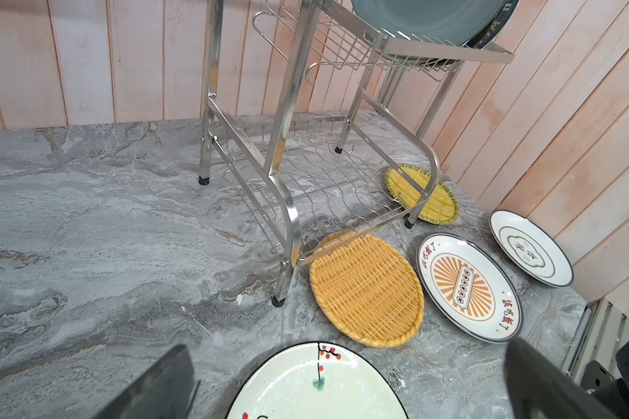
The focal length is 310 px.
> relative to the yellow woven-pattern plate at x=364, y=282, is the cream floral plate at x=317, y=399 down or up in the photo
down
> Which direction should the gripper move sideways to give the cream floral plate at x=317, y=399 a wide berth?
right
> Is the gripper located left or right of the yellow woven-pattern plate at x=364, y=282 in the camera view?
left
